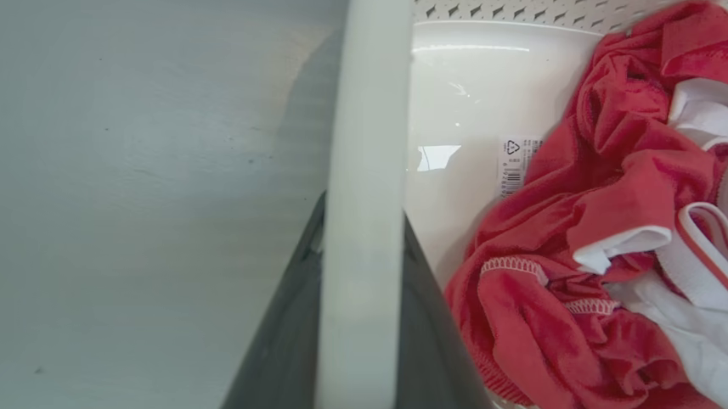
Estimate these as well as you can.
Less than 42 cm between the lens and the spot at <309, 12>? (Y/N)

Y

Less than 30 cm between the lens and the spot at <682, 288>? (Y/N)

Y

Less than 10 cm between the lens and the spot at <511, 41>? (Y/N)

N

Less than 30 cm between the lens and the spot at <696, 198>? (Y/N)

Y

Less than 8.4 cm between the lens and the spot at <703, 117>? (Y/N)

N

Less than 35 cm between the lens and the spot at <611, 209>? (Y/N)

Y

